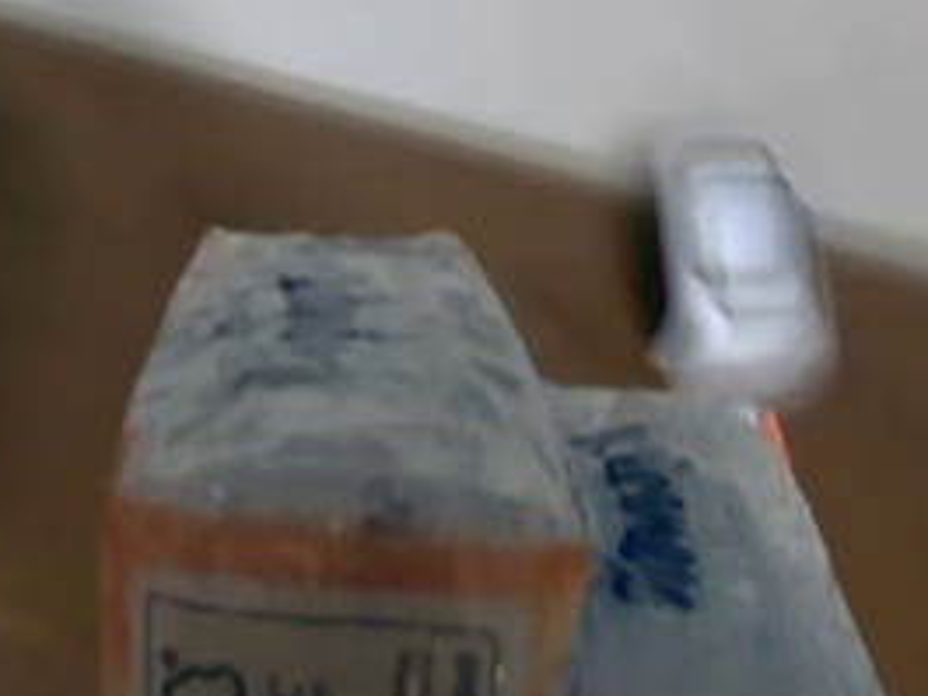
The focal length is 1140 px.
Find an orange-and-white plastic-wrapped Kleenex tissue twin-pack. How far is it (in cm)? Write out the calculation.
Pixel: (344, 571)
Edge pixels: (103, 598), (579, 606)
Apparent span = √((579 - 103)² + (606 - 598)²) = 476 px
True span ≈ 2.6 cm
Distance from the camera = focal length × true span / apparent span = 1140 × 2.6 / 476 = 6.2 cm
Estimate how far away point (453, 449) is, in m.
0.065
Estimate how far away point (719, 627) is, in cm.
6.9
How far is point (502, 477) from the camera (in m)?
0.063
